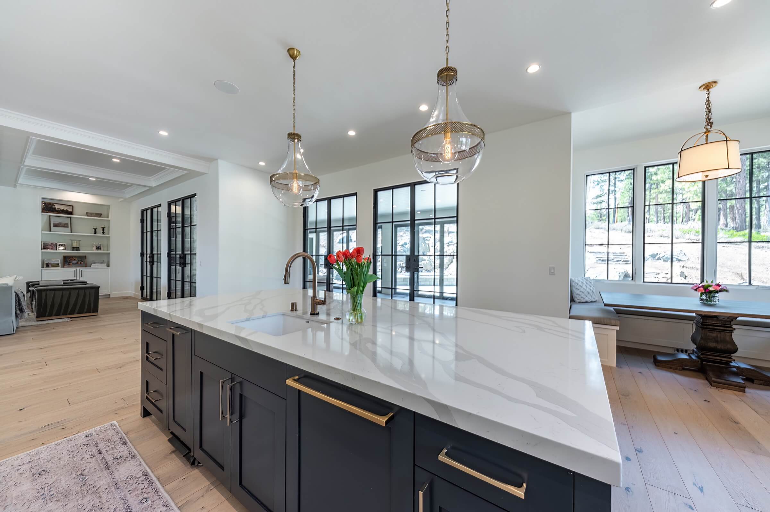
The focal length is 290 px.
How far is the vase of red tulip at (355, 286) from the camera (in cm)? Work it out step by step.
Endpoints: (338, 250), (362, 322)
Physical span ≈ 38.6 cm
Span in pixels = √((362 - 338)² + (322 - 250)²) = 76 px
Distance = focal length · physical span / span in pixels = 290 · 38.6 / 76 = 147.3 cm
